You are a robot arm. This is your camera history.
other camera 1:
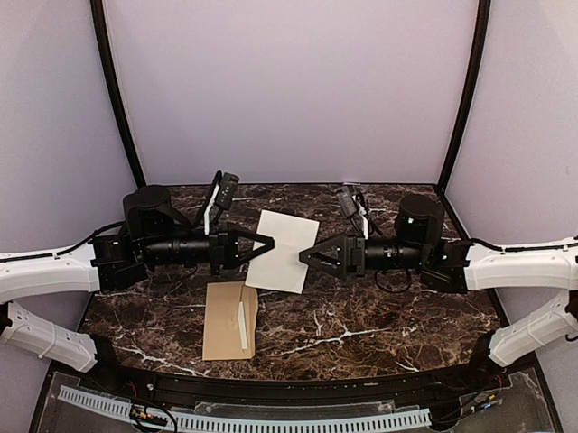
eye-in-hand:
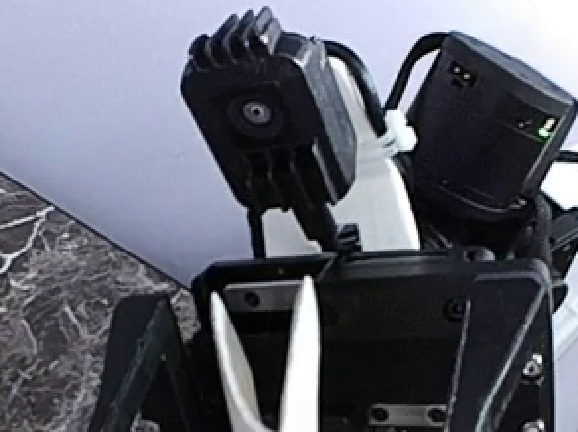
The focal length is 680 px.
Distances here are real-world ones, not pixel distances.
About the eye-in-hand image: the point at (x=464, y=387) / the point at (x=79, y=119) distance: 70.7 centimetres
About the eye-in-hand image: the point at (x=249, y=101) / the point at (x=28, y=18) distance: 68.6 centimetres
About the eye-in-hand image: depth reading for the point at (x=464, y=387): 15.2 centimetres
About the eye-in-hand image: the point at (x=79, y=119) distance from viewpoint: 77.8 centimetres
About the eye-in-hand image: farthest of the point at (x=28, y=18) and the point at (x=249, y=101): The point at (x=28, y=18)
